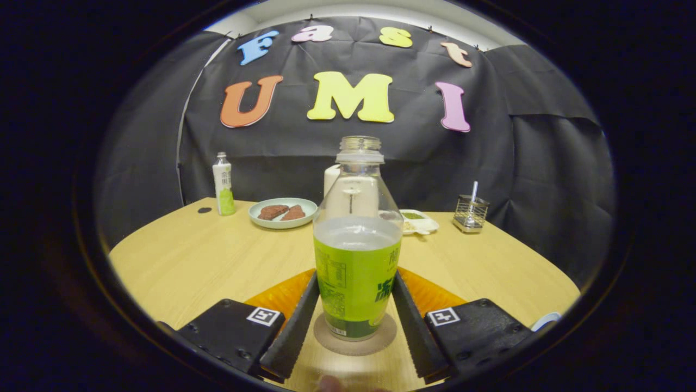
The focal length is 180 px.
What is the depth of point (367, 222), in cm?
10.8
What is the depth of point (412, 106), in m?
0.586
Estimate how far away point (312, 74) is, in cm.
54.6
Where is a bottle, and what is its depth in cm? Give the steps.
Pixel: (359, 221)
Opposite edges: (314, 238), (401, 238)
Size in pixels = 401 - 314 = 87 px
Physical size ≈ 5.7 cm
Depth = focal length · physical size / size in pixels = 180 · 5.7 / 87 = 11.8 cm
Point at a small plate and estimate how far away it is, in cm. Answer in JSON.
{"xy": [276, 224], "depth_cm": 39.3}
